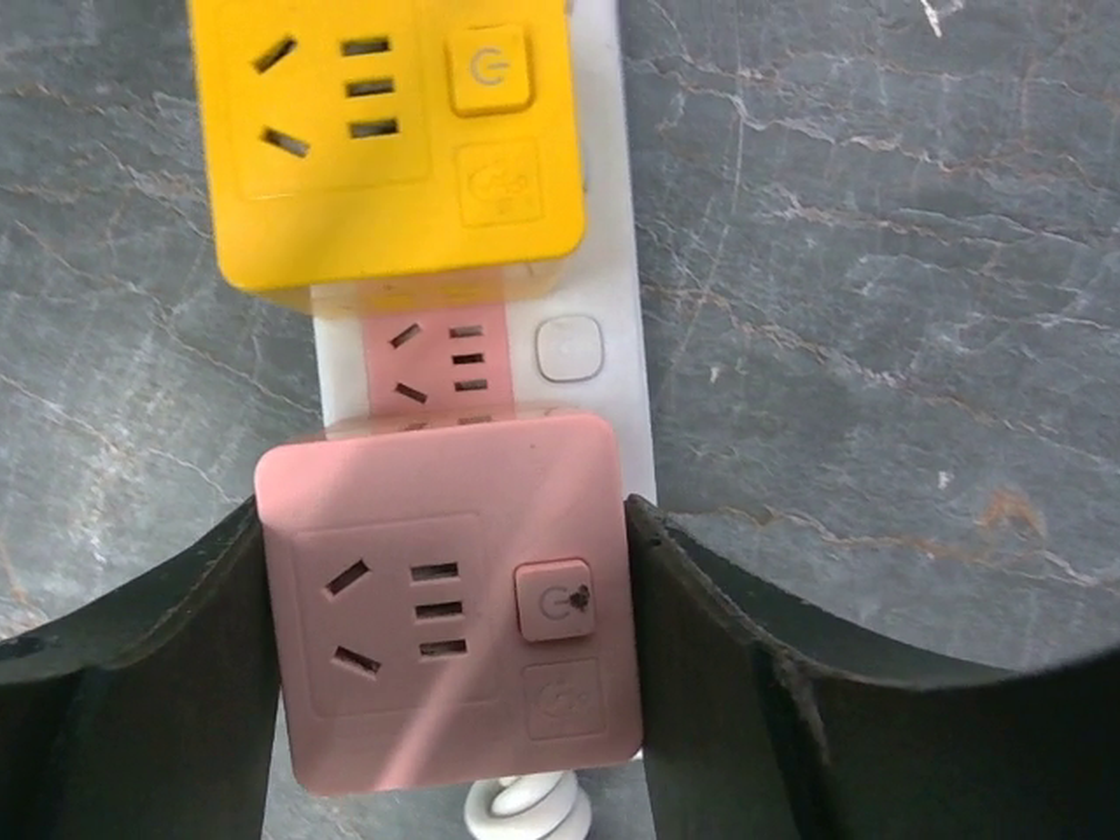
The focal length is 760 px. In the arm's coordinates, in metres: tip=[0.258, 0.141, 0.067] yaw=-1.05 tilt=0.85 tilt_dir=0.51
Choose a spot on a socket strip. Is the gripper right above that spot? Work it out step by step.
Socket strip: at (594, 298)
Where the gripper would land: (460, 507)
Gap right in the image ~ 0.030 m
Gap up in the image ~ 0.044 m
Image right, in the arm's axes = (cos(yaw), sin(yaw)) = (cos(-1.05), sin(-1.05)) = (0.498, -0.867)
Image up, in the arm's axes = (-sin(yaw), cos(yaw)) = (0.867, 0.498)
Move = gap right * image right + gap up * image up = 0.030 * (0.498, -0.867) + 0.044 * (0.867, 0.498) = (0.053, -0.004) m
Target = tip + move = (0.258, 0.141) + (0.053, -0.004) = (0.311, 0.137) m
Length of the move = sqrt(0.053**2 + (-0.004)**2) = 0.053 m
Lined up (within 0.02 m)? 0.053 >= 0.02, so no
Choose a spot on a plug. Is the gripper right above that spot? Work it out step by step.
Plug: at (387, 105)
Where the gripper would land: (460, 507)
Gap right in the image ~ -0.011 m
Gap up in the image ~ 0.067 m
Image right, in the arm's axes = (cos(yaw), sin(yaw)) = (cos(-1.05), sin(-1.05)) = (0.498, -0.867)
Image up, in the arm's axes = (-sin(yaw), cos(yaw)) = (0.867, 0.498)
Move = gap right * image right + gap up * image up = -0.011 * (0.498, -0.867) + 0.067 * (0.867, 0.498) = (0.053, 0.043) m
Target = tip + move = (0.258, 0.141) + (0.053, 0.043) = (0.311, 0.184) m
Length of the move = sqrt(0.053**2 + 0.043**2) = 0.068 m
Lined up (within 0.02 m)? 0.068 >= 0.02, so no
